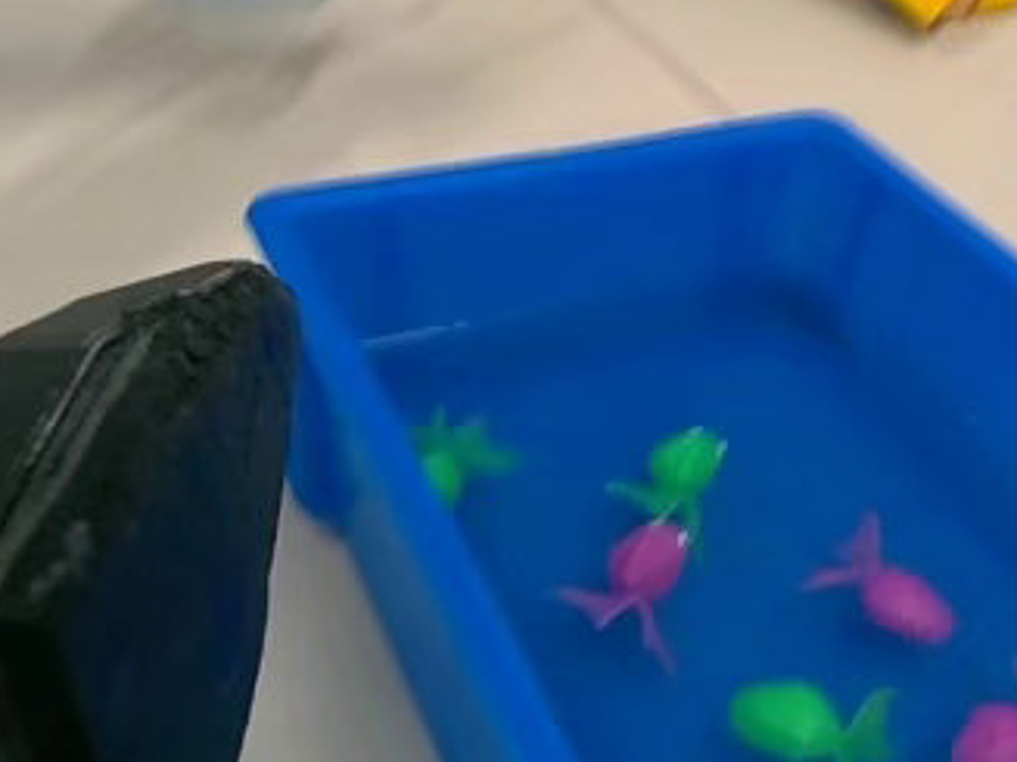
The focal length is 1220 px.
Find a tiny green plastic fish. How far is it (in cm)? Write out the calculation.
Position in the image: (788, 720)
Edges: (761, 750), (888, 756)
Size in pixels = √((888 − 761)² + (756 − 750)²) = 127 px
Real size ≈ 2.9 cm
Depth = focal length × real size ÷ size in pixels = 1220 × 2.9 ÷ 127 = 27.9 cm
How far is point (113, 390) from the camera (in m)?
0.069
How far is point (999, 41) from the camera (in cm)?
70.0
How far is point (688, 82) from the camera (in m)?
0.602
